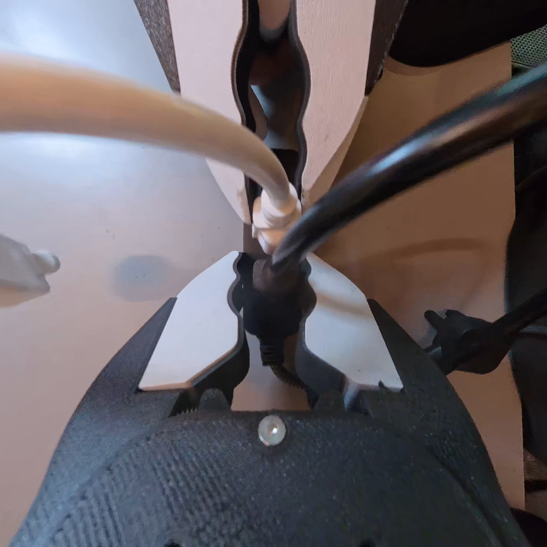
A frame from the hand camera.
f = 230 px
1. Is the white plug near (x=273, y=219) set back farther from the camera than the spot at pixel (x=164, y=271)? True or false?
false
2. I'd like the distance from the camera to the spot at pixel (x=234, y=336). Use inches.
3.0 in
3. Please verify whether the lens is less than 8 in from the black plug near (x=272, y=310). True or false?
true
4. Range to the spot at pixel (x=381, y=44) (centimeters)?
7.9 cm
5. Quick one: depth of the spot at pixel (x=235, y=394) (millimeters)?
169 mm
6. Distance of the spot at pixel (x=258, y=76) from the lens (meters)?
0.130 m
